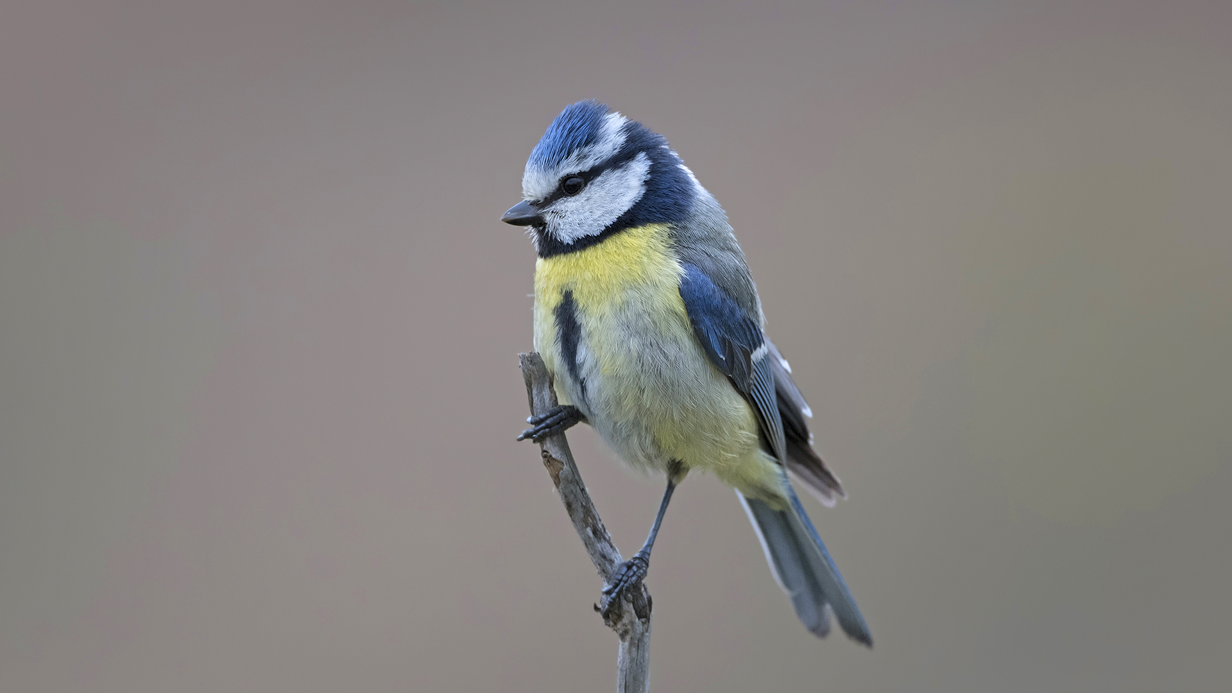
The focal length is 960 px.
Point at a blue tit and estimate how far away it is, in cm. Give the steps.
Pixel: (668, 342)
Opposite edges: (554, 120), (867, 645)
Size in the image = sqrt((867 - 554)^2 + (645 - 120)^2) = 611 px
Actual size ≈ 11.3 cm
Distance from the camera = focal length * actual size / size in the image = 960 * 11.3 / 611 = 17.8 cm
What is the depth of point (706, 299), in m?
0.17
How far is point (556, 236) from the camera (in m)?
0.18
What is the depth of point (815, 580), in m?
0.21
